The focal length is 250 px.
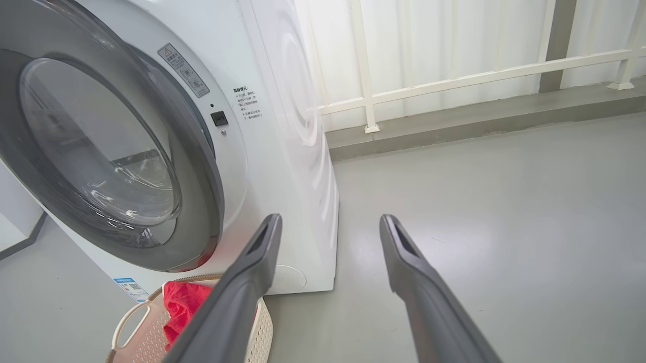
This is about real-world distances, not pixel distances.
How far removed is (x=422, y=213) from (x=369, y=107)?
27.67 inches

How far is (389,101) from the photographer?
138.5 cm

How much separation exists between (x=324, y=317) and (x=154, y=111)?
1.729 feet

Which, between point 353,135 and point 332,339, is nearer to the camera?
point 332,339

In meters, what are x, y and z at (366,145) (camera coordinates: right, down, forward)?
(0.227, -0.279, 1.259)

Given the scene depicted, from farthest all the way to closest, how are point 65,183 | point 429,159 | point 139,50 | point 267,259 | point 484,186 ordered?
point 429,159 → point 484,186 → point 65,183 → point 139,50 → point 267,259

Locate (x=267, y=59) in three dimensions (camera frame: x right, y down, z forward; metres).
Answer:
(-0.081, -0.211, 0.368)

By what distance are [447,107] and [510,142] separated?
1.373ft

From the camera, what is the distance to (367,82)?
47.94 inches

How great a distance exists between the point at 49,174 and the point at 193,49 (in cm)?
42.4

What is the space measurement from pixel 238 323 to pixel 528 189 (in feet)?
3.31

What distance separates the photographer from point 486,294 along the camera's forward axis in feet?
1.78

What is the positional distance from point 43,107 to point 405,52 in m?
1.31

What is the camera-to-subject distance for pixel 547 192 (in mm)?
760

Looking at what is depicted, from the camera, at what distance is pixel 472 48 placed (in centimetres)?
116.1

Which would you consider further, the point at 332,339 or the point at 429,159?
the point at 429,159

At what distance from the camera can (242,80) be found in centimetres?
34.9

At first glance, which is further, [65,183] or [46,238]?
[46,238]

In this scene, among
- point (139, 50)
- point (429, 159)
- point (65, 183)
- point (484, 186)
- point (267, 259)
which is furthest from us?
point (429, 159)

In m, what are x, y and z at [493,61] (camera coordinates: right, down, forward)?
(0.838, -0.682, 1.179)

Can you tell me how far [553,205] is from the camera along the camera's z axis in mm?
706

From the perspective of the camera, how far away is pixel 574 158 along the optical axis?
86.5 centimetres

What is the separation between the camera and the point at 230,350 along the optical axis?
58mm
